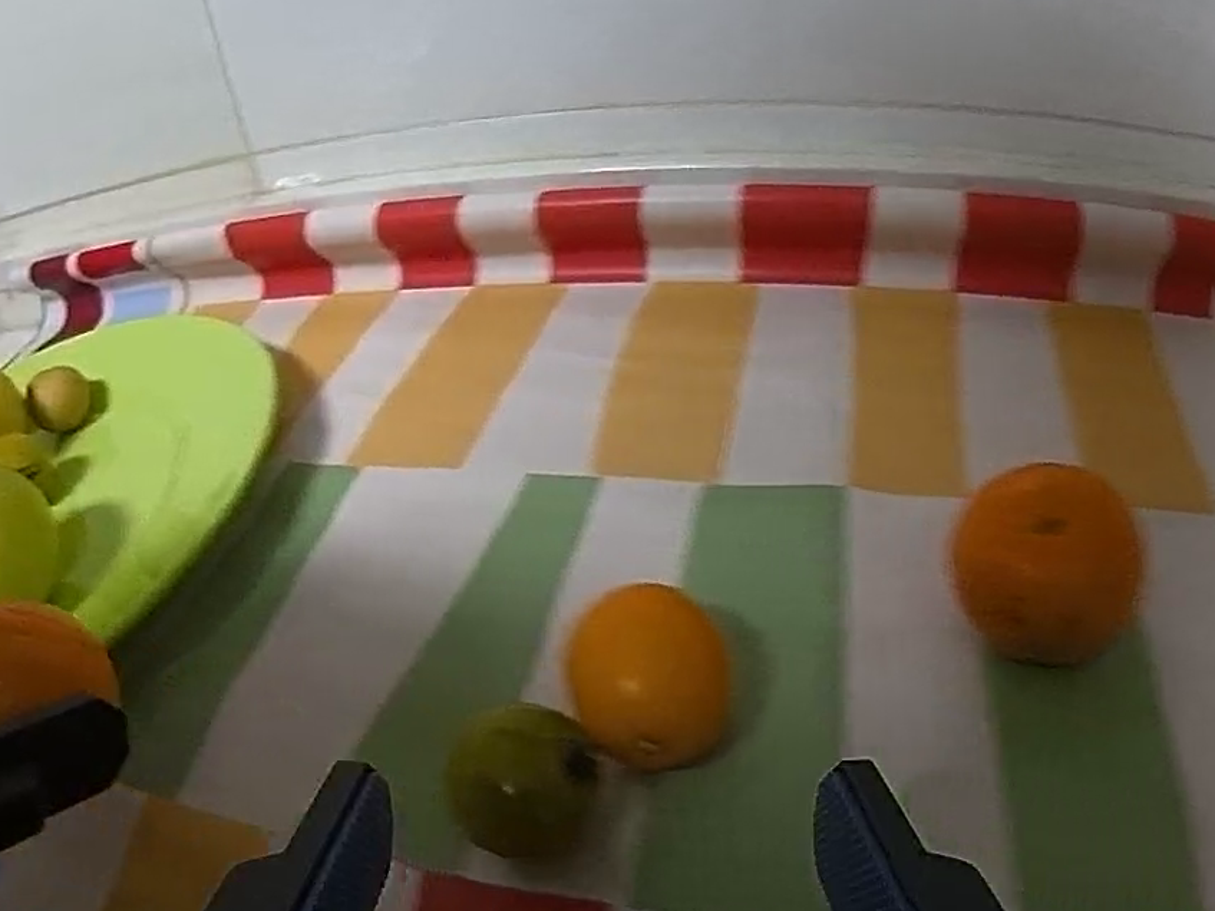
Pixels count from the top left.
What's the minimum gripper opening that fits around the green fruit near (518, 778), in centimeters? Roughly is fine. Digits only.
3
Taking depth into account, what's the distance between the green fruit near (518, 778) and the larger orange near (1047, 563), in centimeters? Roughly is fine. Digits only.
10
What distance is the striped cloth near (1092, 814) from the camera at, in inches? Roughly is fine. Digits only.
6
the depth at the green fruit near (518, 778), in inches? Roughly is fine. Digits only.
6
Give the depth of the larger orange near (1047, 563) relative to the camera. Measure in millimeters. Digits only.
152
